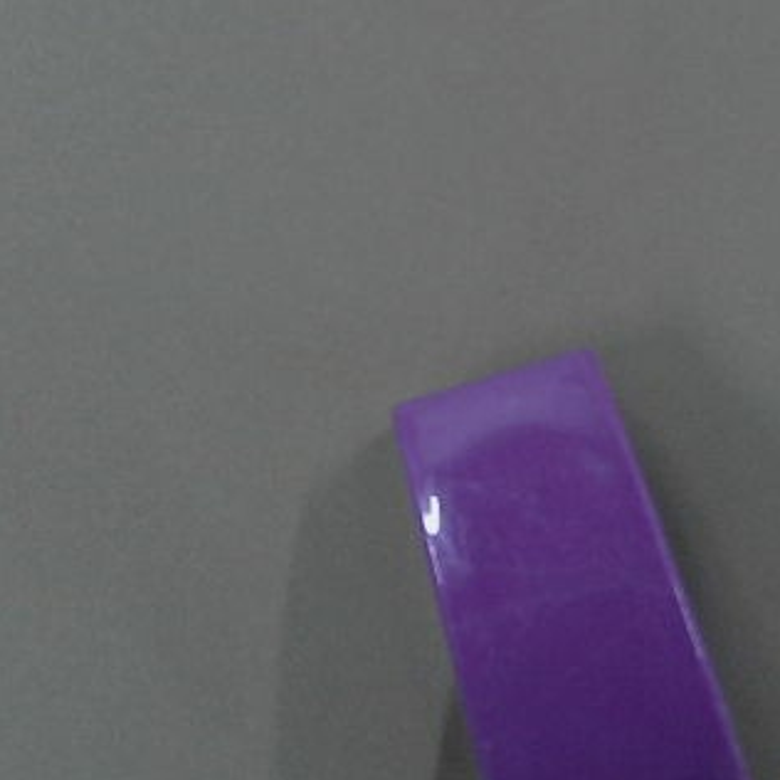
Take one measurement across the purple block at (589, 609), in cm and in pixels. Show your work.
True size ≈ 3.0 cm
Endpoints: (451, 651), (678, 583)
Apparent size = √((678 - 451)² + (651 - 583)²) = 237 px
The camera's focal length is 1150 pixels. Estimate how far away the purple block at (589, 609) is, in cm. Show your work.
Distance from the camera = focal length · true size / apparent size = 1150 · 3.0 / 237 = 14.6 cm
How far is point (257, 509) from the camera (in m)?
0.184
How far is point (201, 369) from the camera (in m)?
0.190
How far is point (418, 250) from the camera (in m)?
0.193
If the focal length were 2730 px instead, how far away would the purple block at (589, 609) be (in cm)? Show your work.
Distance from the camera = focal length · true size / apparent size = 2730 · 3.0 / 237 = 34.6 cm
